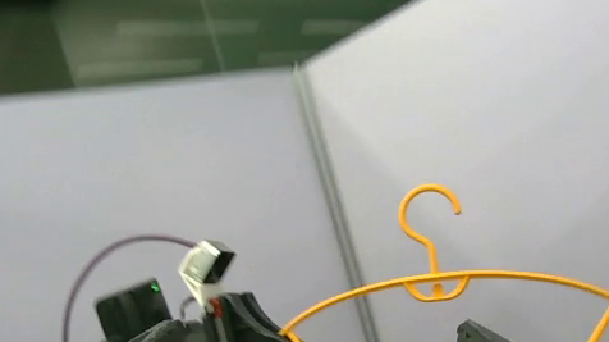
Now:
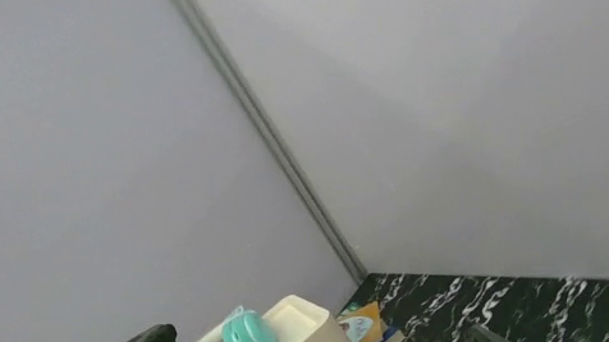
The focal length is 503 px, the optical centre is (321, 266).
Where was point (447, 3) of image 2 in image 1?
[527, 192]
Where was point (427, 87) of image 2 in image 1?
[498, 251]
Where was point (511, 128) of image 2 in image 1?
[560, 296]
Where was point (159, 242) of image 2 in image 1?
hidden
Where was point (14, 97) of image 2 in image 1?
[185, 175]
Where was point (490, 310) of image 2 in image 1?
out of view
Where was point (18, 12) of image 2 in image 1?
[210, 122]
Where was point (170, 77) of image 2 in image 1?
[293, 197]
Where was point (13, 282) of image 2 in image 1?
hidden
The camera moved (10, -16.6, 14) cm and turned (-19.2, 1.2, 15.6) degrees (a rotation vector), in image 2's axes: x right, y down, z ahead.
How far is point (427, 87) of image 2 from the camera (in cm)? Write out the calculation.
Match in image 1: (498, 251)
Lens distortion: small
With the camera's turn undone = (498, 251) rotated by (19.2, -1.2, -15.6) degrees = (465, 25)
Shift in y = 25 - 87 = -62 px
Pixels from centre = 25 - 266 = -241 px
Depth = (focal length * move down - pixels from centre * move ahead) / shift = (503 * (-16.6) - (-241) * 14) / (-62) = (-8349.8 - (-3374)) / (-62) = -4975.8 / (-62) = 80.3 cm
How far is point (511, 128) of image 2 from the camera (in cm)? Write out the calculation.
Match in image 1: (560, 296)
Lens distortion: small
With the camera's turn undone = (560, 296) rotated by (19.2, -1.2, -15.6) degrees = (537, 57)
Shift in y = 57 - 128 = -71 px
Pixels from centre = 57 - 266 = -209 px
Depth = (focal length * move down - pixels from centre * move ahead) / shift = (503 * (-16.6) - (-209) * 14) / (-71) = (-8349.8 - (-2926)) / (-71) = -5423.8 / (-71) = 76.4 cm
